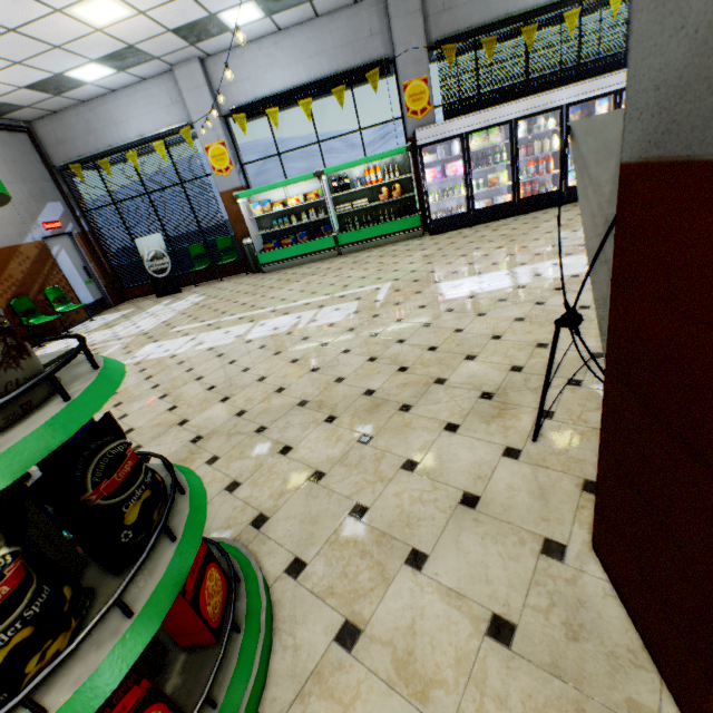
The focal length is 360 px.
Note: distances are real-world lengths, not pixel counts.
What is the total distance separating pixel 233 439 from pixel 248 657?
180 centimetres

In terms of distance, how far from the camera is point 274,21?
300 inches

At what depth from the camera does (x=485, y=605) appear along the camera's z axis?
4.91 ft

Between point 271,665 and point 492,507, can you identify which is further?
point 492,507

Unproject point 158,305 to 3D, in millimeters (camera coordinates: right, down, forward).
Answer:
(-5213, -1336, 9398)

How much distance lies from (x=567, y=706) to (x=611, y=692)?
15 centimetres

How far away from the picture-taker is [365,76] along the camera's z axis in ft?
26.8

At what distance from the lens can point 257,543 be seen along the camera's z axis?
2.04 metres

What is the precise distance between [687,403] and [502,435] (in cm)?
156

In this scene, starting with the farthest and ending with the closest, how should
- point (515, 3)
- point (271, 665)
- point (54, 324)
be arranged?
point (54, 324), point (515, 3), point (271, 665)

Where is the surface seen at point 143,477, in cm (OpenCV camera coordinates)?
(-74, 42, 124)

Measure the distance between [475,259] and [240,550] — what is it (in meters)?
5.66

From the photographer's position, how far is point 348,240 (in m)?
9.11

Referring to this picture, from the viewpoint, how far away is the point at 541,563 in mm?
1587

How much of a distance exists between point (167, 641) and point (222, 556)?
383 mm

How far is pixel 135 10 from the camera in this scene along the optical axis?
597 cm

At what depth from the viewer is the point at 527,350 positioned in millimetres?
3158

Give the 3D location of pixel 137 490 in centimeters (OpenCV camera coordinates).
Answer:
(-74, 45, 120)

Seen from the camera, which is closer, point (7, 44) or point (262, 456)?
point (262, 456)

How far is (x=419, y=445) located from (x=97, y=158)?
11.8 m

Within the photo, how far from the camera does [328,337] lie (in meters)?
4.58

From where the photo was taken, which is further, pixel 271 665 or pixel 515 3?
pixel 515 3

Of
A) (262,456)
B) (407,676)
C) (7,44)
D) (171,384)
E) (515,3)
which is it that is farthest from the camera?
(515,3)
